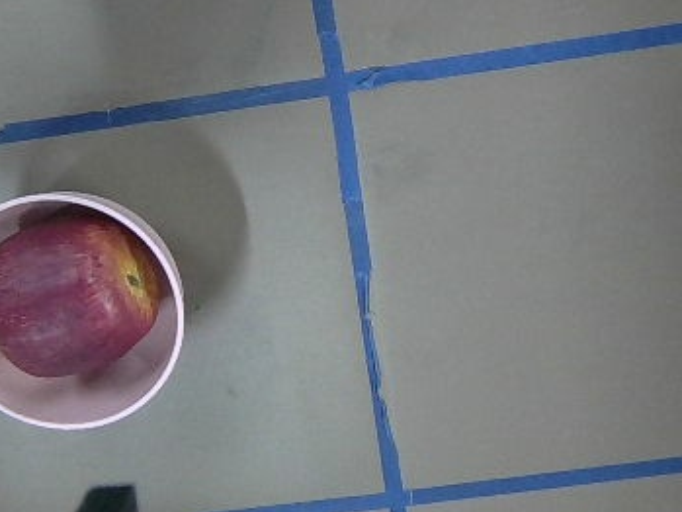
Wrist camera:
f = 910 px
Question: Judging from the image, how far is the bowl located at (86,417) from the spot at (430,110)?
1) 111.6 cm
2) 50.9 cm
3) 244.7 cm
4) 23.2 cm
Answer: 4

Question: depth from camera for the apple located at (67,296)
1) 203.5 cm
2) 93.1 cm
3) 19.5 cm
4) 42.6 cm
Answer: 4

Question: Estimate the real-world distance between the spot at (589,309) and the apple located at (67,296).
1) 62.8 cm
2) 41.0 cm
3) 26.7 cm
4) 96.3 cm
Answer: 3

Question: From the camera, how far is the bowl located at (86,417)?
1) 29.6 cm
2) 12.1 cm
3) 46.4 cm
4) 18.9 cm
Answer: 3

